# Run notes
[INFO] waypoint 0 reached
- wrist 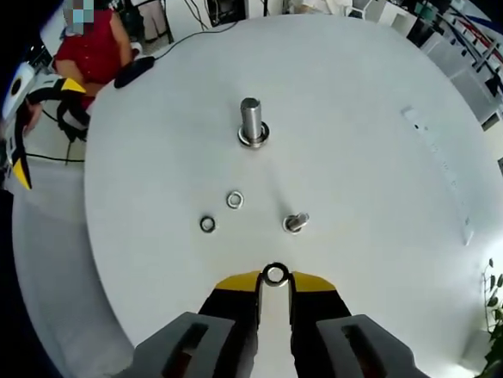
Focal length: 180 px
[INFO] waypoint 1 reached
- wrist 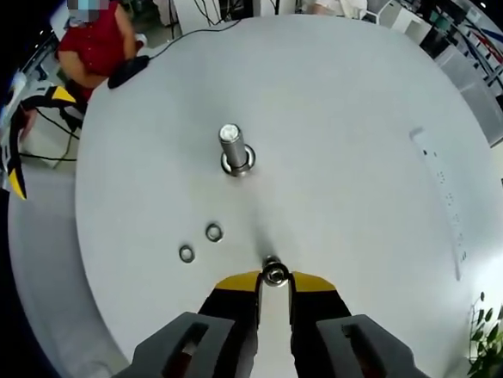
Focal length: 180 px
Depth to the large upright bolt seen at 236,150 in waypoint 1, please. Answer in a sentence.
Measured from the camera, the large upright bolt seen at 236,150 in waypoint 1 is 15.2 cm away.

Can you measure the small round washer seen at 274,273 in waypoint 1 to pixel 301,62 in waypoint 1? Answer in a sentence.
The direct distance between the small round washer seen at 274,273 in waypoint 1 and pixel 301,62 in waypoint 1 works out to 31.4 cm.

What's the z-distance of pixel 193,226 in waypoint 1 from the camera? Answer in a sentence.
In camera coordinates, pixel 193,226 in waypoint 1 has a depth of 18.9 cm.

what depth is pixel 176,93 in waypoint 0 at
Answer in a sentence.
The distance from the camera to pixel 176,93 in waypoint 0 comes out to 26.0 cm.

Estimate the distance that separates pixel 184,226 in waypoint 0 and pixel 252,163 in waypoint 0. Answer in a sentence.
Measured point to point, pixel 184,226 in waypoint 0 and pixel 252,163 in waypoint 0 are 10.7 cm apart.

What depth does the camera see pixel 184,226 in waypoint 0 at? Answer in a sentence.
The depth of pixel 184,226 in waypoint 0 is 19.7 cm.

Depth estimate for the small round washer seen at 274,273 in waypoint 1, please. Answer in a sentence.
The small round washer seen at 274,273 in waypoint 1 has a depth from the camera of 12.3 cm.

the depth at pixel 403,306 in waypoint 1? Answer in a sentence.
The depth at pixel 403,306 in waypoint 1 is 14.1 cm.

